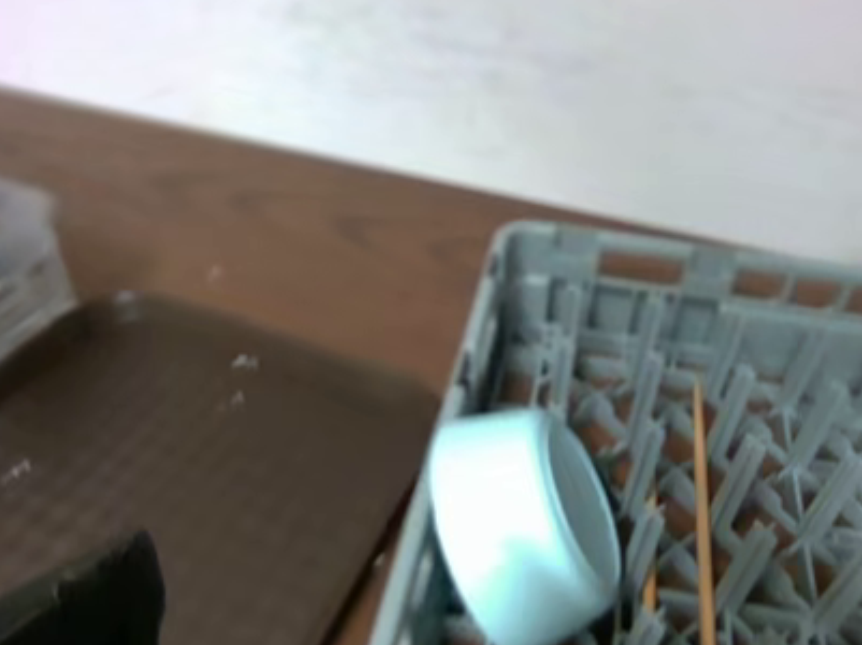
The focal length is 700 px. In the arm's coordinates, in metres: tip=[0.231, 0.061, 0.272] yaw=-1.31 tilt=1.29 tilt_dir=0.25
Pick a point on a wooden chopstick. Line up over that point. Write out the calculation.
Wooden chopstick: at (701, 454)
Going straight down, the gripper lands: below the picture
Offset right in the picture ≈ 0.126 m
Offset up in the picture ≈ 0.238 m
Picture right, in the arm's axes = (cos(yaw), sin(yaw)) = (cos(-1.31), sin(-1.31)) = (0.258, -0.966)
Picture up, in the arm's axes = (-sin(yaw), cos(yaw)) = (0.966, 0.258)
Move = offset right × picture right + offset up × picture up = 0.126 × (0.258, -0.966) + 0.238 × (0.966, 0.258) = (0.262, -0.060) m
New position = tip + move = (0.231, 0.061) + (0.262, -0.060) = (0.493, 0.001) m
Distance to move = √(0.262² + (-0.060)²) = 0.269 m
Lined up to begin with (within 0.02 m)? 0.269 ≥ 0.02, so no
